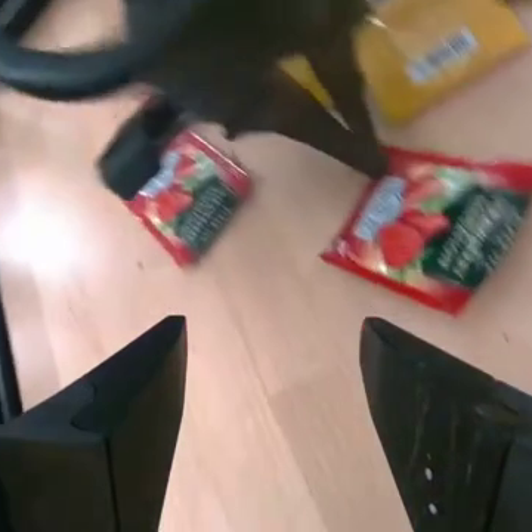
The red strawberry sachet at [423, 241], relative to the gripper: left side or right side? The answer is right.
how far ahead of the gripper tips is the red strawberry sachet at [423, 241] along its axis Roughly 10.6cm ahead of the tips.
